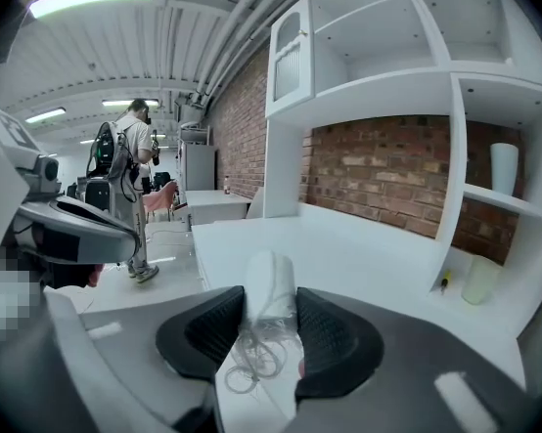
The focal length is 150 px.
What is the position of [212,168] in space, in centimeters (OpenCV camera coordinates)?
(-104.6, -86.4, 250.1)

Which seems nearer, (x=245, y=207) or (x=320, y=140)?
(x=320, y=140)

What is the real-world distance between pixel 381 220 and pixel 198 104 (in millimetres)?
3683

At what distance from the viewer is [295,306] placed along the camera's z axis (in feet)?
0.307

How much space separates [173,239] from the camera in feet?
6.768

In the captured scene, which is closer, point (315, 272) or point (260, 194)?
point (315, 272)

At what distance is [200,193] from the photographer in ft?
6.071

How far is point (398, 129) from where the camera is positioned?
44.1 centimetres

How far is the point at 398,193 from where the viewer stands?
0.491m

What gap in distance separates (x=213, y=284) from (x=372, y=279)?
0.364 metres

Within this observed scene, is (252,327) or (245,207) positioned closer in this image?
(252,327)

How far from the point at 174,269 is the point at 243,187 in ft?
3.965

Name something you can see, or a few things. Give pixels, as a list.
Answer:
- person [136,168]

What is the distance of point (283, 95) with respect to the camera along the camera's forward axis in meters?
0.539

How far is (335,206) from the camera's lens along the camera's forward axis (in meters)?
0.758

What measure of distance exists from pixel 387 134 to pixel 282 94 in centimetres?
48.6

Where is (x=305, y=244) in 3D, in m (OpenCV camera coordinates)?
(0.119, 0.097, 0.492)

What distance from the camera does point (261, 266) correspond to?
0.106 meters
